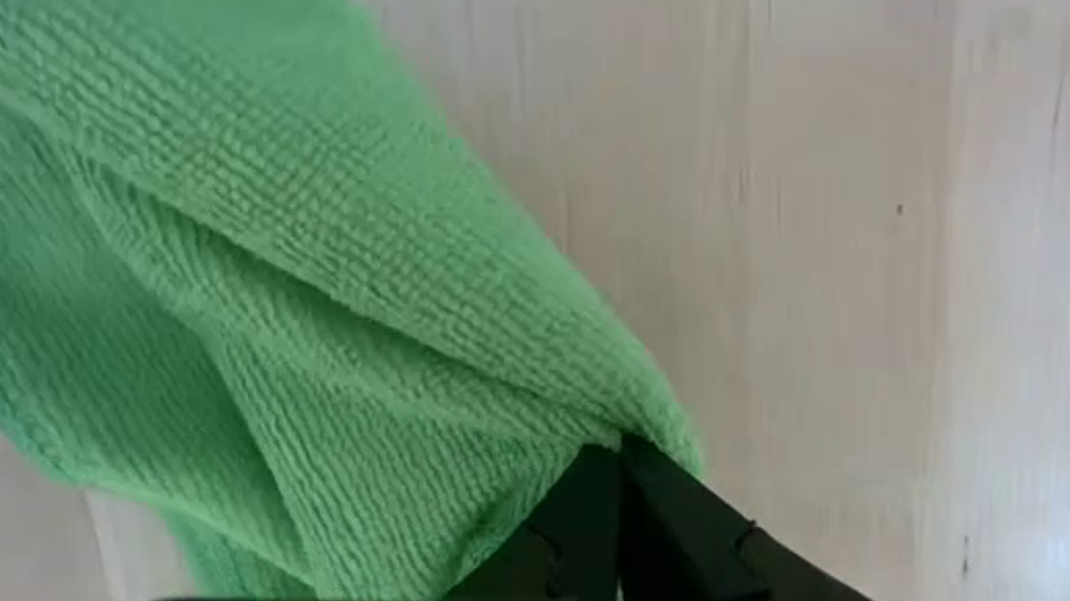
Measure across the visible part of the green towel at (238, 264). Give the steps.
Physical size: about 9.5 cm
Edge pixels: (19, 447), (430, 106)
Apparent size = sqrt((430 - 19)^2 + (447 - 106)^2) = 534 px
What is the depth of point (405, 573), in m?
0.115
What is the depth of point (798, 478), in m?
0.163
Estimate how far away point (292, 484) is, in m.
0.114
